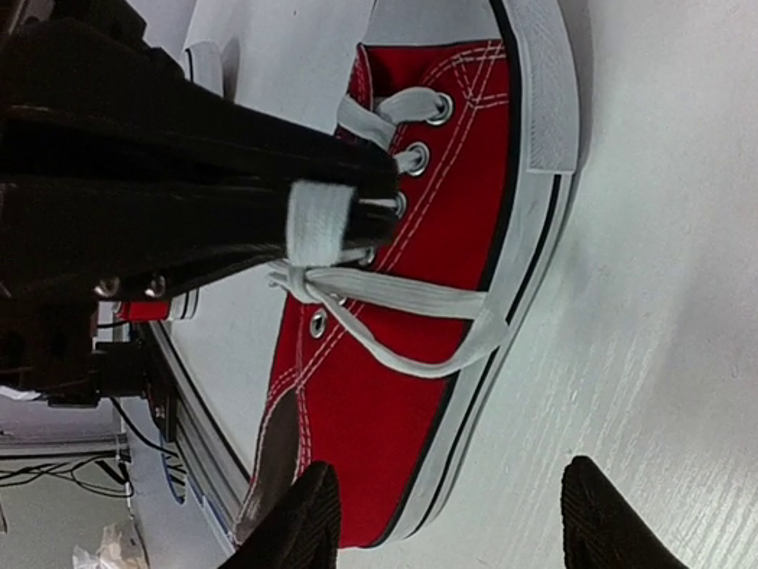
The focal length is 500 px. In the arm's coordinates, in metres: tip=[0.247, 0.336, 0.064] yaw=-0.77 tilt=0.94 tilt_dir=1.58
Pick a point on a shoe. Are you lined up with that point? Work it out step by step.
Shoe: pixel (396, 337)
Where the gripper would land if it went straight down: (607, 417)
Error right in the picture ~ -0.046 m
Error up in the picture ~ 0.026 m
Picture right, in the arm's axes = (cos(yaw), sin(yaw)) = (cos(-0.77), sin(-0.77)) = (0.718, -0.696)
Picture up, in the arm's axes = (-sin(yaw), cos(yaw)) = (0.696, 0.718)
Move = error right * picture right + error up * picture up = -0.046 * (0.718, -0.696) + 0.026 * (0.696, 0.718) = (-0.015, 0.051) m
New position = tip + move = (0.247, 0.336) + (-0.015, 0.051) = (0.232, 0.387) m
Length of the move = sqrt((-0.015)**2 + 0.051**2) = 0.053 m
Lined up (within 0.02 m)? 0.053 >= 0.02, so no
